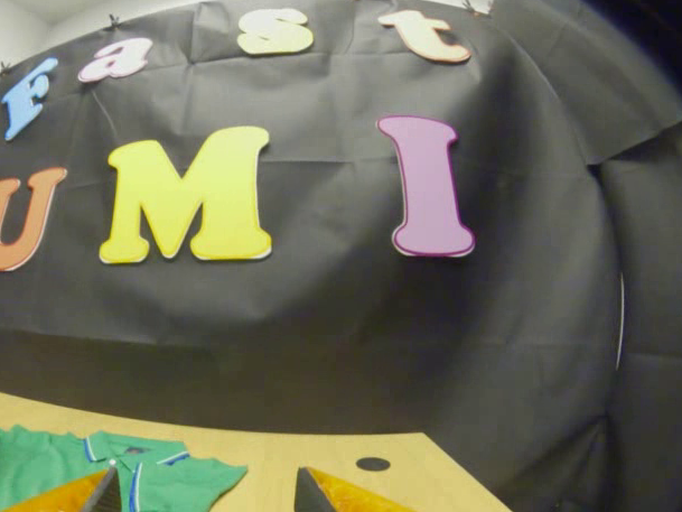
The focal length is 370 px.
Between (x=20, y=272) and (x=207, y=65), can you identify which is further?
(x=207, y=65)

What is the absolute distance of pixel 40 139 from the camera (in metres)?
0.667

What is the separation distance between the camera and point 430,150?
64.3 centimetres

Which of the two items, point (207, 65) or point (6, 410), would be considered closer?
point (6, 410)

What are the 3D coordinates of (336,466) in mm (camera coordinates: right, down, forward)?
(18, 347, 453)

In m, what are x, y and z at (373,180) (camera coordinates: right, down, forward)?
(0.066, -0.154, 0.642)

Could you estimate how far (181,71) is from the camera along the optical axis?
730 millimetres

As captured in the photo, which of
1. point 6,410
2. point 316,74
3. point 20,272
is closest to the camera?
point 6,410

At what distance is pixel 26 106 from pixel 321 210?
99.0 centimetres

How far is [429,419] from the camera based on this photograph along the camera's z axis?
0.611m

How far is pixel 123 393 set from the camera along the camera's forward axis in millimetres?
538

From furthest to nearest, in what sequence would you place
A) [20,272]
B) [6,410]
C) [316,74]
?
[316,74] > [20,272] > [6,410]

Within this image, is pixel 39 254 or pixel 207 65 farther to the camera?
pixel 207 65

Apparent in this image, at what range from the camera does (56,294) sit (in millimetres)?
547

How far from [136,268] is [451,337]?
0.596 meters

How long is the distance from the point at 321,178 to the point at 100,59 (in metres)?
0.825

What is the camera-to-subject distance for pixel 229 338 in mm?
567

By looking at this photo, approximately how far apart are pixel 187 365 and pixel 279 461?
25.3 centimetres

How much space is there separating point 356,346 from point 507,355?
29.4 cm

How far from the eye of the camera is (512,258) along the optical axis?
2.058ft

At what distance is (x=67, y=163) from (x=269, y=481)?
2.850ft

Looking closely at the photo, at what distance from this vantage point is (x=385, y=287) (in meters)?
0.605

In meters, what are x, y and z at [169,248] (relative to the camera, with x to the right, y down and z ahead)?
(-0.306, -0.023, 0.596)
